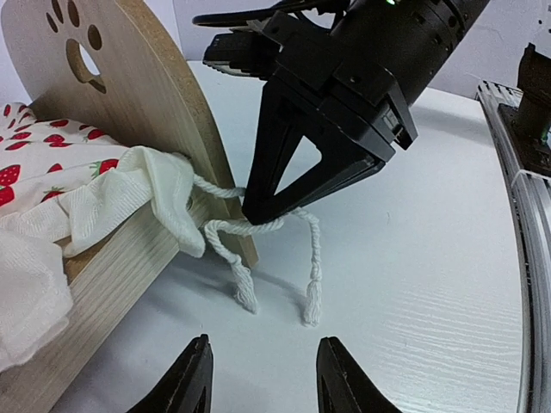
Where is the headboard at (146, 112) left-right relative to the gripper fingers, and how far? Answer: Close to 67 millimeters to the left.
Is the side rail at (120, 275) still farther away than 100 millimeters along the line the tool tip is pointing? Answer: nope
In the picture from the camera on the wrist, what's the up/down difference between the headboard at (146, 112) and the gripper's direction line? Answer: Move 69 millimeters up.
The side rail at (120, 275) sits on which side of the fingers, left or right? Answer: Left, that's it.
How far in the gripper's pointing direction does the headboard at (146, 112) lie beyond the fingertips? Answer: The headboard at (146, 112) is 95 millimeters ahead.
